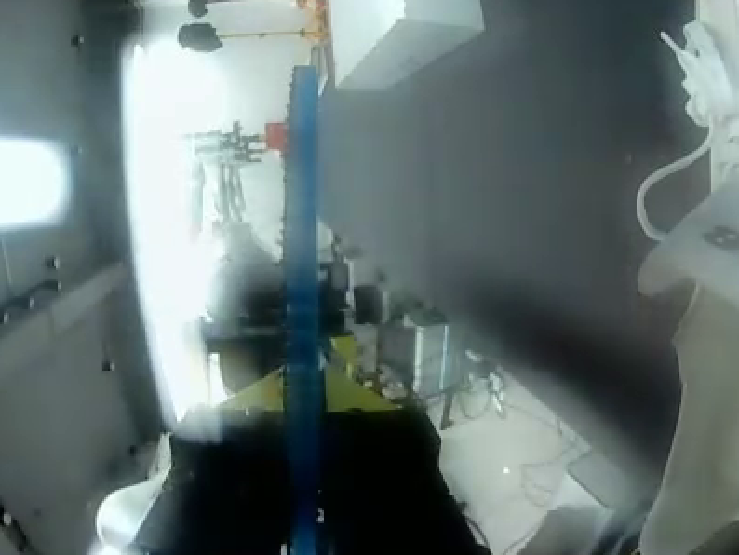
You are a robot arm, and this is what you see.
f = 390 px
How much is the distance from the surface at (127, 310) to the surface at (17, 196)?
2.2 m

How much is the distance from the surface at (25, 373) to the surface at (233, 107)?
3.6 m

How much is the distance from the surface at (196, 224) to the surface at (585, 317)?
1.5 m

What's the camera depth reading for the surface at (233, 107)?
4.0 m

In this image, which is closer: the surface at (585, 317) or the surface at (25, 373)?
the surface at (585, 317)

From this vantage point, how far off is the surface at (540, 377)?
0.4 m

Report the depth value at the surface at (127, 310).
4.3 m

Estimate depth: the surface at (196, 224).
1.5 m

